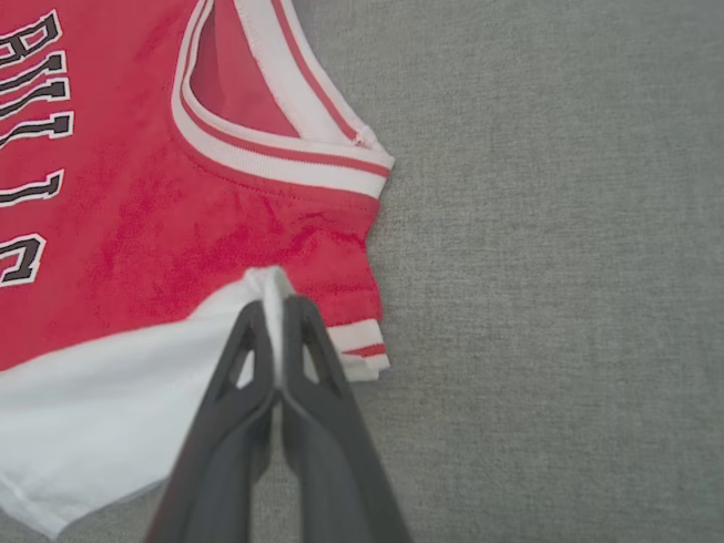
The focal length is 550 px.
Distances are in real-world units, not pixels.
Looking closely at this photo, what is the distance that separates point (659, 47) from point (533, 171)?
63 millimetres

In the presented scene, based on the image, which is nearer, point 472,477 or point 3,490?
point 3,490

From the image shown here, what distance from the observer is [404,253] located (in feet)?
0.632

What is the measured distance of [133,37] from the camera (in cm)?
23.7

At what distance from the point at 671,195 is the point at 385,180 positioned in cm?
8.9

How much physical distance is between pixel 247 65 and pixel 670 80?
0.150 metres

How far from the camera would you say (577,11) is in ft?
0.698

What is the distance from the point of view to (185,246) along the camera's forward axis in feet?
0.648

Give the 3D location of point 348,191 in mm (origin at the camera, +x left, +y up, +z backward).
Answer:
(5, 28, -192)

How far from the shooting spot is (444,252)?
19.2 centimetres

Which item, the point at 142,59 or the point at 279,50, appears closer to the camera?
the point at 279,50

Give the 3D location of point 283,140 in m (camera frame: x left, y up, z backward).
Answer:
(0.029, 0.048, -0.197)

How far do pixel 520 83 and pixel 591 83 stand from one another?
0.023 metres

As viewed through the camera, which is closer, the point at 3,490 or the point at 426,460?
the point at 3,490

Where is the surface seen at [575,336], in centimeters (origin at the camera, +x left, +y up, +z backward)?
(-6.5, -2.0, -18.2)

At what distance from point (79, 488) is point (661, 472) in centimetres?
16.2

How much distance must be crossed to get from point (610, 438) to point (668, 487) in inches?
0.76

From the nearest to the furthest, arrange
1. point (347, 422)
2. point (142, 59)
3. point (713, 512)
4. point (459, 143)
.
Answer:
point (347, 422) < point (713, 512) < point (459, 143) < point (142, 59)

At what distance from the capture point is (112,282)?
0.665 feet

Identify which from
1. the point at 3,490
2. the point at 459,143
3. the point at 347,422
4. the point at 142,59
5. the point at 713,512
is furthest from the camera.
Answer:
the point at 142,59

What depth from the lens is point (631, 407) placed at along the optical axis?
0.577 feet

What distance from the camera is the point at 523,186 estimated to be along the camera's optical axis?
0.640 ft

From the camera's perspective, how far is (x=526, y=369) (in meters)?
0.180
